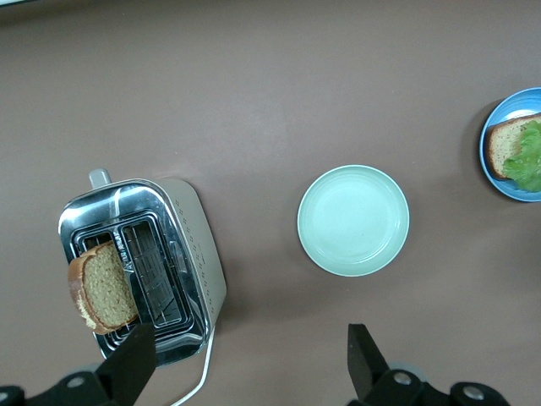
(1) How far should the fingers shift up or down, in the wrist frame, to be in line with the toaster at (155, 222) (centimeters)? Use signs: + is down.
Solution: -2.1
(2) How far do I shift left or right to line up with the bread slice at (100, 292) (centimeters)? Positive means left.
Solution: 19.9
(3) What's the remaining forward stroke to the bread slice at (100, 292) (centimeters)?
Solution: 22.3
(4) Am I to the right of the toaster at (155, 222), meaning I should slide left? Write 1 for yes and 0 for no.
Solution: 1
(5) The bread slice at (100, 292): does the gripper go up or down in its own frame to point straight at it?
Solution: down
